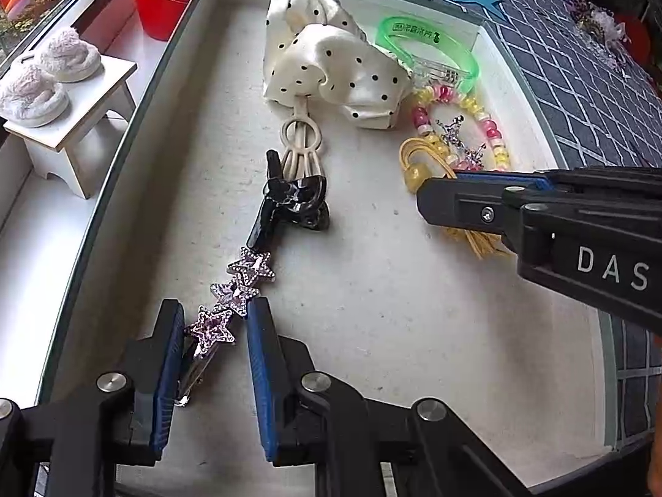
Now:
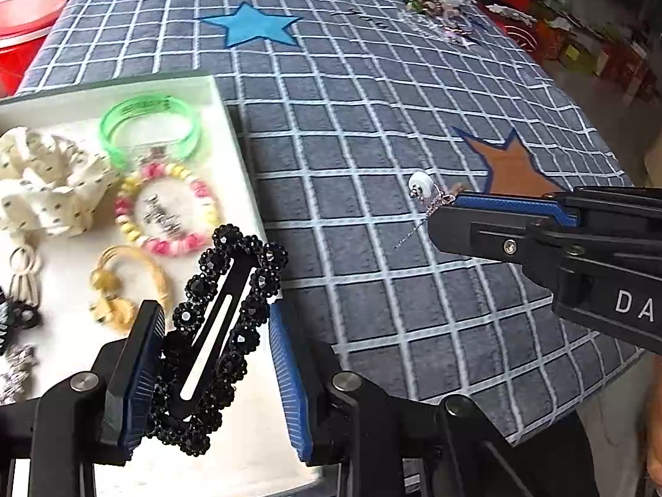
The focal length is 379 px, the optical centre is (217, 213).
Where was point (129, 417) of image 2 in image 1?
on the gripper
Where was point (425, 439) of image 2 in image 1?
on the gripper
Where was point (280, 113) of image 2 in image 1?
hidden
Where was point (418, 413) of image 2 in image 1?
on the gripper
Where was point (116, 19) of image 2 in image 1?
out of view
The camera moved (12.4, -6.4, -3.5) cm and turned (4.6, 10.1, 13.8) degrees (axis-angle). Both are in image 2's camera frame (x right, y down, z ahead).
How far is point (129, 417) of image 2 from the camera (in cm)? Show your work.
Same point in image 1: it moves with the camera, so can't triangulate
Depth ~ 7.2 cm
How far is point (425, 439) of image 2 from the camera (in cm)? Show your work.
Same point in image 1: it moves with the camera, so can't triangulate
Depth ~ 6.2 cm
